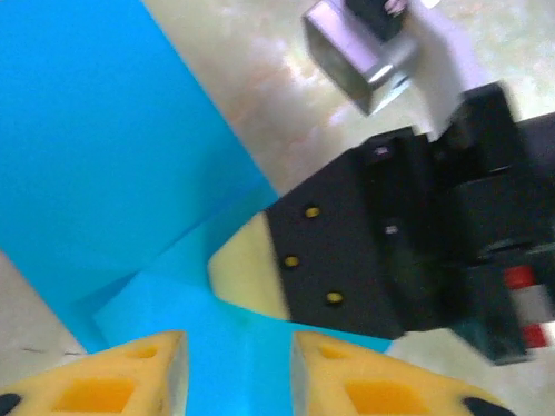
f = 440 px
finger alignment to the blue sheet seen at column 49, row 100	6.8 cm left and 2.4 cm up
